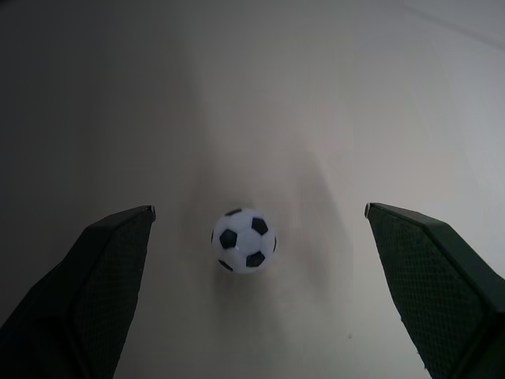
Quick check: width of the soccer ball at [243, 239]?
about 2.4 cm

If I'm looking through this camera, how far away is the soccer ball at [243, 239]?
about 11.6 cm

